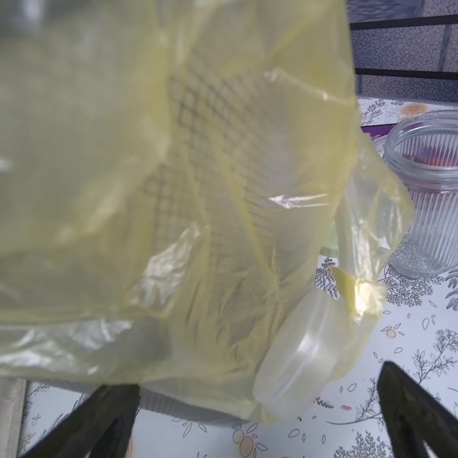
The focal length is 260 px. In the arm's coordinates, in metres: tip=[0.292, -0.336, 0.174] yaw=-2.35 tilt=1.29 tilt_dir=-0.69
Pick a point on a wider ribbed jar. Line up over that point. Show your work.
Wider ribbed jar: pixel (445, 148)
Spot straight below the gripper: (311, 448)
Offset right in the picture ≈ 0.151 m
Offset up in the picture ≈ 0.162 m
Picture right, in the arm's axes = (cos(yaw), sin(yaw)) = (cos(-2.35), sin(-2.35)) = (-0.703, -0.711)
Picture up, in the arm's axes = (-sin(yaw), cos(yaw)) = (0.711, -0.703)
Move = offset right × picture right + offset up × picture up = 0.151 × (-0.703, -0.711) + 0.162 × (0.711, -0.703) = (0.009, -0.221) m
Goal = tip + move = (0.292, -0.336) + (0.009, -0.221) = (0.301, -0.557) m
Length of the move = √(0.009² + (-0.221)²) = 0.221 m
Lined up already (within 0.02 m)? 0.221 ≥ 0.02, so no
